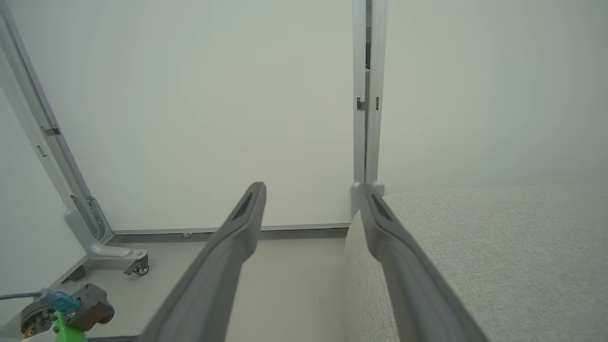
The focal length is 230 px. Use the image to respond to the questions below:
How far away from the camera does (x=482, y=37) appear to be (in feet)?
1.838

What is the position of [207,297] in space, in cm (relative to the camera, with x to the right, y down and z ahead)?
(-2.5, 3.3, 6.1)

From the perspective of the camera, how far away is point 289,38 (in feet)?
1.957

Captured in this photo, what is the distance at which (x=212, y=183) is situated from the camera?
2.563 ft

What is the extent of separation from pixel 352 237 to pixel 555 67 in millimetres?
706

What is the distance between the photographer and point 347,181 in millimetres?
749

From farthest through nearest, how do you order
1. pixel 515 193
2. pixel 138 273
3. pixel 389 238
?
pixel 138 273, pixel 515 193, pixel 389 238

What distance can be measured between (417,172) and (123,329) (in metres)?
0.952

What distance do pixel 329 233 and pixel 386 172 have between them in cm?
32.5

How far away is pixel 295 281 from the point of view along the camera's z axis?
0.703m

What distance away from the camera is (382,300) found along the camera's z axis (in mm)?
281

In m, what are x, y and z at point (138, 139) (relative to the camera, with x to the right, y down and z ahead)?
(-0.525, -0.102, 0.732)

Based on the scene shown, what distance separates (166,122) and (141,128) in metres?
0.092

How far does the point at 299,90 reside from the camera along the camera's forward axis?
64.6 centimetres

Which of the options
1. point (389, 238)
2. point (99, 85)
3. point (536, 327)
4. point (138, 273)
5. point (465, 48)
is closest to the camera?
point (389, 238)

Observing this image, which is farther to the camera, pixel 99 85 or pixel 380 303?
pixel 99 85

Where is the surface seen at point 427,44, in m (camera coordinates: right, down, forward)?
(0.316, -0.322, 0.579)

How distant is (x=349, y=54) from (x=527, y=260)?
0.553m

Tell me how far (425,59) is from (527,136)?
385 millimetres

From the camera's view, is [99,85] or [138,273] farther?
[138,273]

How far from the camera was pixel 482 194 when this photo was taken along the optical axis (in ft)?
1.339

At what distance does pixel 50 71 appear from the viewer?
65.4 centimetres
